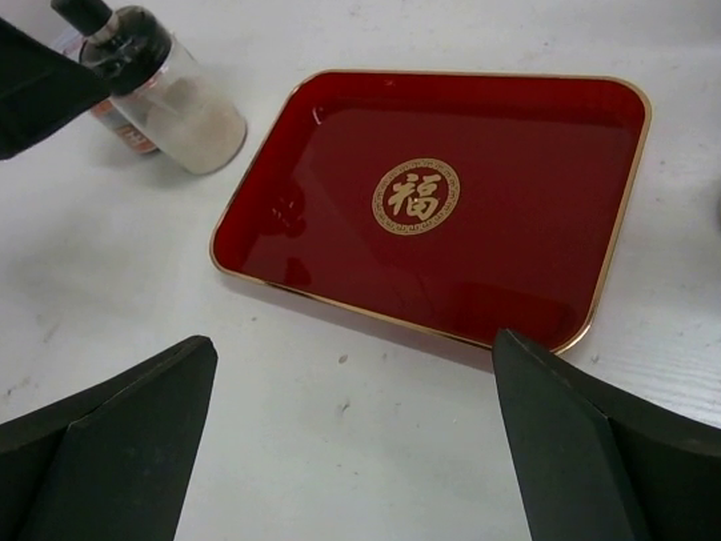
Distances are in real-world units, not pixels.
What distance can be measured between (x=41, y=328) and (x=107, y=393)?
1.212ft

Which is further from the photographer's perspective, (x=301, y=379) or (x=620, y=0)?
(x=620, y=0)

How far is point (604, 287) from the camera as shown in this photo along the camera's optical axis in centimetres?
25.5

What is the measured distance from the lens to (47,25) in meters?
0.685

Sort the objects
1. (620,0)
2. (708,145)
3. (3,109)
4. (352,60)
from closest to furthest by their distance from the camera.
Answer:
(3,109) < (708,145) < (620,0) < (352,60)

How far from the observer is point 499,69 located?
0.345 meters

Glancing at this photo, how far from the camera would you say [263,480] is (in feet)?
0.915

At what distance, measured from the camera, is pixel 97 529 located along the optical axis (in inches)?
3.41

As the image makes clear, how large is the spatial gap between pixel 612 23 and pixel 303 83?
0.209 meters

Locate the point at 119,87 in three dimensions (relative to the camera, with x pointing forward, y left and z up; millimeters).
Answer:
(338, 155, 118)

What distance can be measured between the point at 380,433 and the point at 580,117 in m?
0.210

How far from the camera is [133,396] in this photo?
0.328ft

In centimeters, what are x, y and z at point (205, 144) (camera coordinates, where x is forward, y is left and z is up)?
(38.8, 11.4, 9.3)

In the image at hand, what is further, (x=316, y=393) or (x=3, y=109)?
(x=316, y=393)

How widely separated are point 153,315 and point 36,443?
307 mm

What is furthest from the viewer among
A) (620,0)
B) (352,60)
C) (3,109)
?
(352,60)

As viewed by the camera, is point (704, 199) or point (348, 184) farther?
point (348, 184)

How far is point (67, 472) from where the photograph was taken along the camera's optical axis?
0.257 feet

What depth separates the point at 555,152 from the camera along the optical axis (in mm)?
297

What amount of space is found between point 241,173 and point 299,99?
7.0 centimetres

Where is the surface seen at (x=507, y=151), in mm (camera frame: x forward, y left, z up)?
(310, -87, 71)

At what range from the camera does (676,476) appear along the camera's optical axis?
0.058 m

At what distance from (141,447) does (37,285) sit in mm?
401
